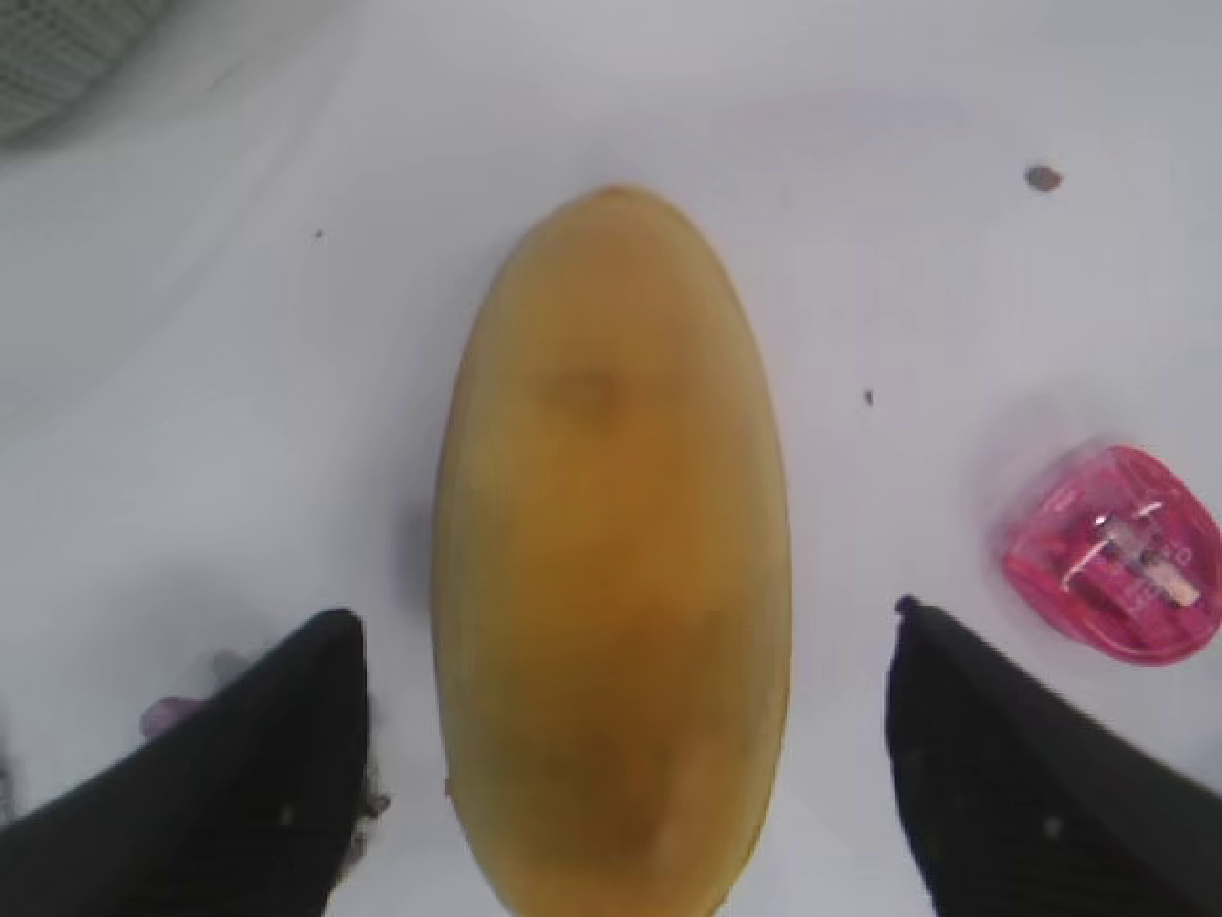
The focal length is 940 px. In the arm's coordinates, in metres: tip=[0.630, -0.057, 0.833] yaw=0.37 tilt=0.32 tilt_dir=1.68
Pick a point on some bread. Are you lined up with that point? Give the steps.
Bread: at (611, 554)
Going straight down, the gripper lands at: (623, 654)
Offset right in the image ~ -0.001 m
Offset up in the image ~ 0.013 m
Image right, in the arm's axes = (cos(yaw), sin(yaw)) = (cos(0.37), sin(0.37)) = (0.932, 0.362)
Image up, in the arm's axes = (-sin(yaw), cos(yaw)) = (-0.362, 0.932)
Move = offset right * image right + offset up * image up = -0.001 * (0.932, 0.362) + 0.013 * (-0.362, 0.932) = (-0.006, 0.012) m
Target = tip + move = (0.630, -0.057) + (-0.006, 0.012) = (0.624, -0.045) m
Distance to move = sqrt((-0.006)**2 + 0.012**2) = 0.013 m
Lined up (within 0.02 m)? 0.013 < 0.02, so yes
